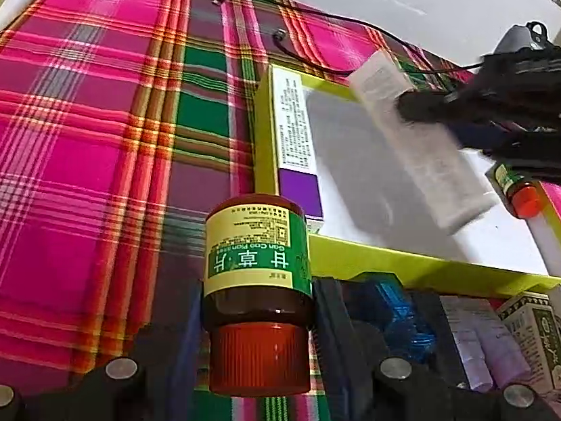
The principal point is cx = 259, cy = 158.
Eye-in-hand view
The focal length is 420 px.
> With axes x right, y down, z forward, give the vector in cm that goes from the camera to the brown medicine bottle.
(0.0, 2.8, 10.7)
